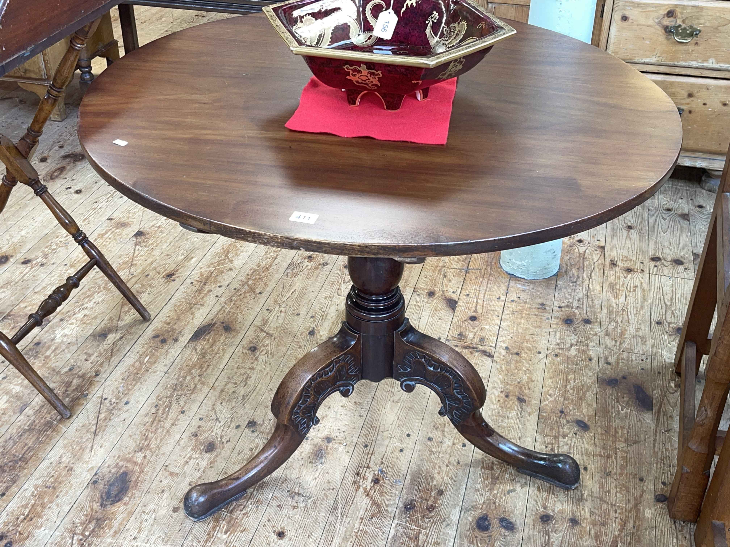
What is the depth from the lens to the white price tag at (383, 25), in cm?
135.0
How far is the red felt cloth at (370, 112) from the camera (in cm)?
117.7
